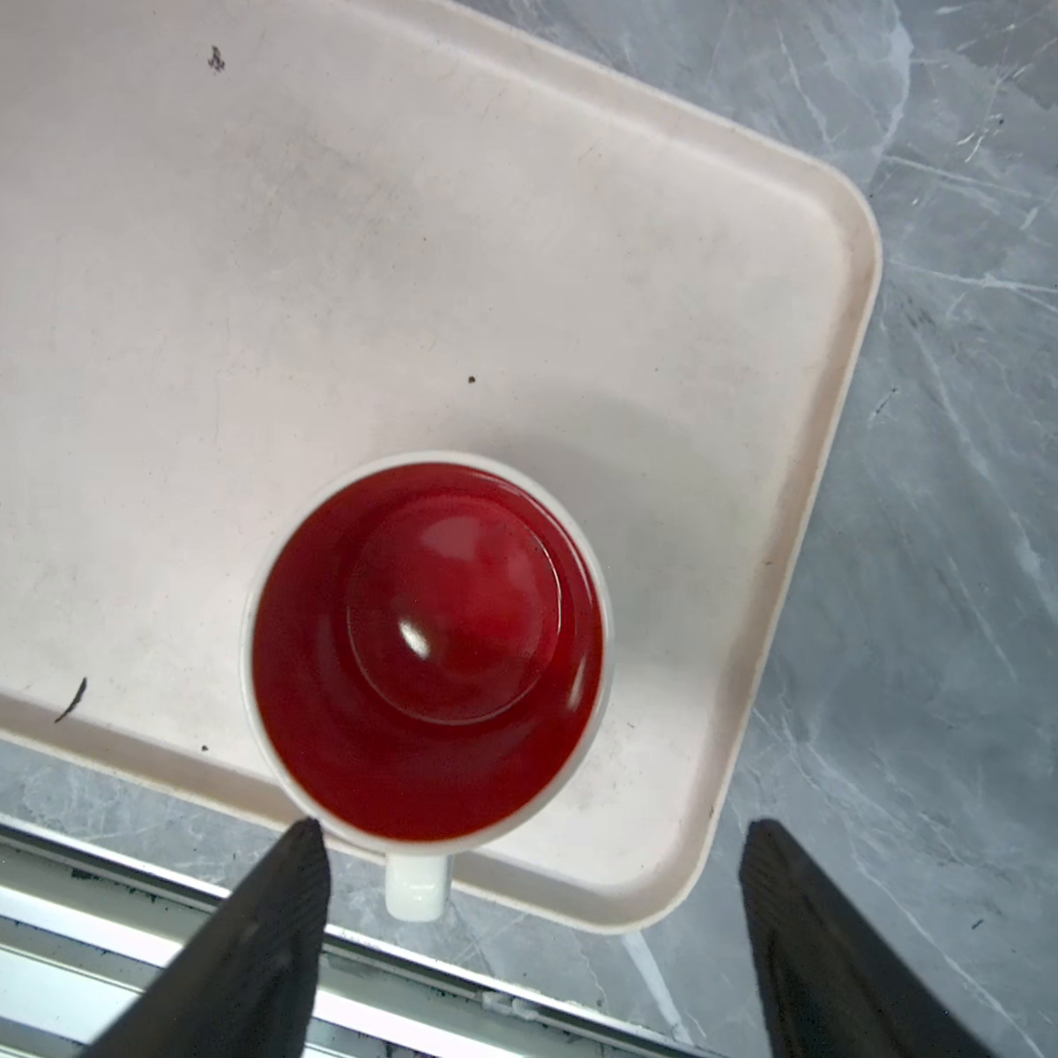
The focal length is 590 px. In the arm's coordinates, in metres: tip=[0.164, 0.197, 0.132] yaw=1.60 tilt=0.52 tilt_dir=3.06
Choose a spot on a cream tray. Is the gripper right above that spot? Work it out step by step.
Cream tray: pixel (85, 273)
Where the gripper would land: (535, 731)
Gap right in the image ≈ -0.159 m
Gap up in the image ≈ 0.135 m
Image right, in the arm's axes = (cos(yaw), sin(yaw)) = (cos(1.60), sin(1.60)) = (-0.029, 1.000)
Image up, in the arm's axes = (-sin(yaw), cos(yaw)) = (-1.000, -0.029)
Move = gap right * image right + gap up * image up = -0.159 * (-0.029, 1.000) + 0.135 * (-1.000, -0.029) = (-0.130, -0.163) m
New position = tip + move = (0.164, 0.197) + (-0.130, -0.163) = (0.034, 0.034) m
Length of the move = sqrt((-0.130)^2 + (-0.163)^2) = 0.208 m
Lined up (within 0.02 m)? 0.208 >= 0.02, so no
